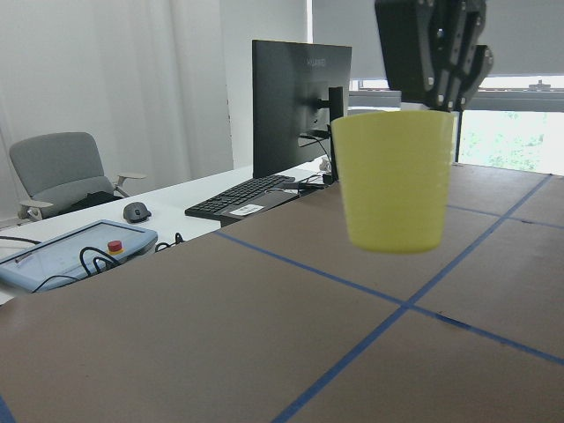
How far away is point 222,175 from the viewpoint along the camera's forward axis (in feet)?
5.144

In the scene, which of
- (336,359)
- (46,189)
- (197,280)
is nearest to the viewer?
(336,359)

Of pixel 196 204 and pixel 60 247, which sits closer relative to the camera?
pixel 60 247

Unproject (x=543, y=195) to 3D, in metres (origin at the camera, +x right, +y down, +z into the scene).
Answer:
(0.565, -0.039, 0.882)

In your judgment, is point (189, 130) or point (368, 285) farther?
point (189, 130)

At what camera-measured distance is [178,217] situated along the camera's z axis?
1.142m

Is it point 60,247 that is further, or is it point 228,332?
point 60,247

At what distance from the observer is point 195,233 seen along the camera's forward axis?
102.9cm

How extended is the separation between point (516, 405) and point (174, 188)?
1242 mm

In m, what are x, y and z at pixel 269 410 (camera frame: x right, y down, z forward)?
(-0.011, 0.175, 0.363)

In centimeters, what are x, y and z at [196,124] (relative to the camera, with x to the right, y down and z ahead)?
(-51.1, -52.6, 243.1)

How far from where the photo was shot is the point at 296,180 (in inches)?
55.95

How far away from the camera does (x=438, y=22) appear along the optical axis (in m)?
0.283

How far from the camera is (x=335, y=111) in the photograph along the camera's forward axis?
1.135 meters

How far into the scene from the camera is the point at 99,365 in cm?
43.0

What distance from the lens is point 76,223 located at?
1117 mm

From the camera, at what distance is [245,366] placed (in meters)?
0.419

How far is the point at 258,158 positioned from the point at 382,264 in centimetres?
46.4

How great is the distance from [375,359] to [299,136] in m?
0.764

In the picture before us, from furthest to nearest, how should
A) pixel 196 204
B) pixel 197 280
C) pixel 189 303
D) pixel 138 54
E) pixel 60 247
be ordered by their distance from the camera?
pixel 138 54 → pixel 196 204 → pixel 60 247 → pixel 197 280 → pixel 189 303

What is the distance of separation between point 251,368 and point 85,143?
1.991 m

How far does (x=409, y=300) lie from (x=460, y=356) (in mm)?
110

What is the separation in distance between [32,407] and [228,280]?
10.86 inches
